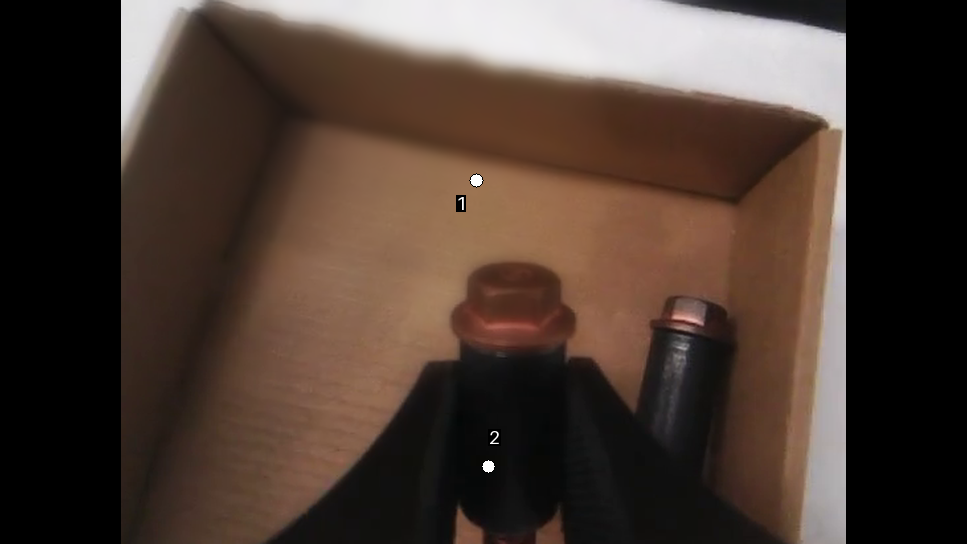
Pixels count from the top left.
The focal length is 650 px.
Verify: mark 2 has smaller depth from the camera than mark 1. yes
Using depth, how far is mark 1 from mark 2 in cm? Close to 13.6 centimeters.
